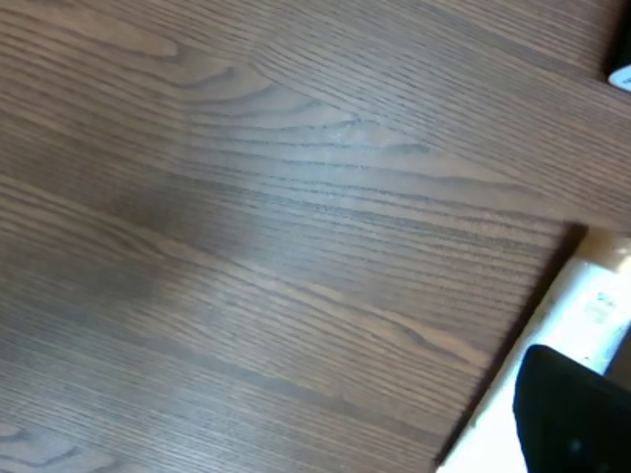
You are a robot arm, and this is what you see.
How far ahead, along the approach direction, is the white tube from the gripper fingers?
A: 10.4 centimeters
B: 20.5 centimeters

B

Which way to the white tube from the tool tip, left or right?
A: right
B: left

A

